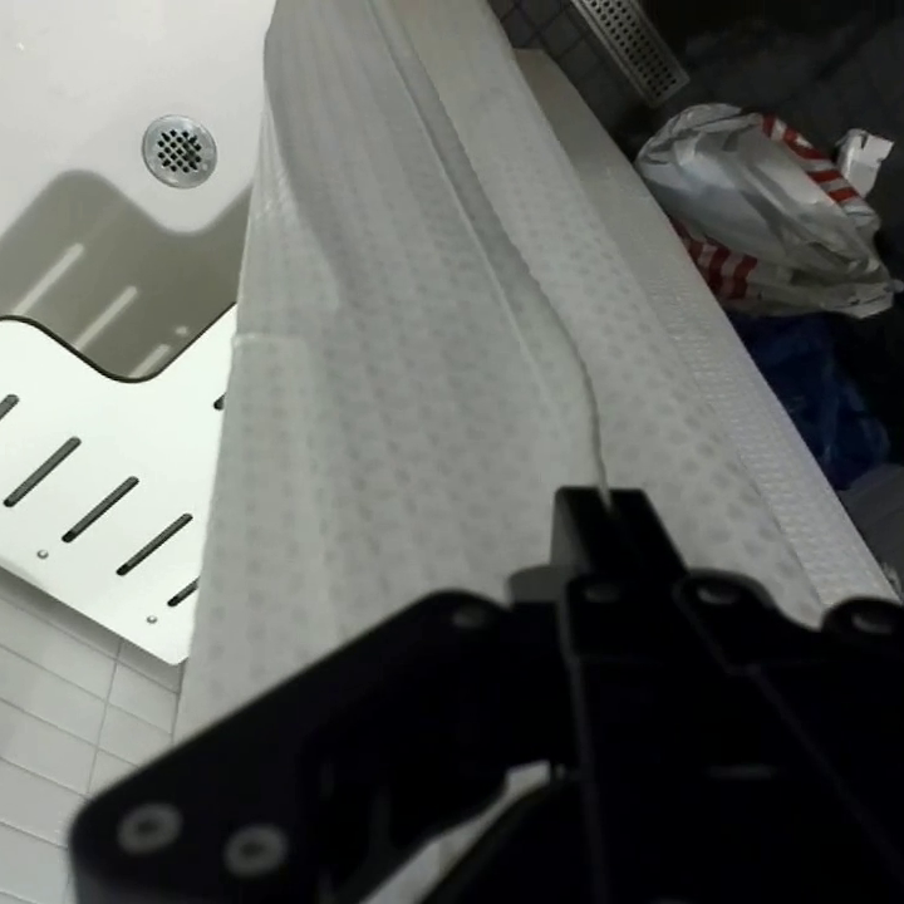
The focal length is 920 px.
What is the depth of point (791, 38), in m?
1.448
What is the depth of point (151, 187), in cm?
151.3
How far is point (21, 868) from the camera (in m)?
1.090
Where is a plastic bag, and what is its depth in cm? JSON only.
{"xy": [776, 224], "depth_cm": 142.7}
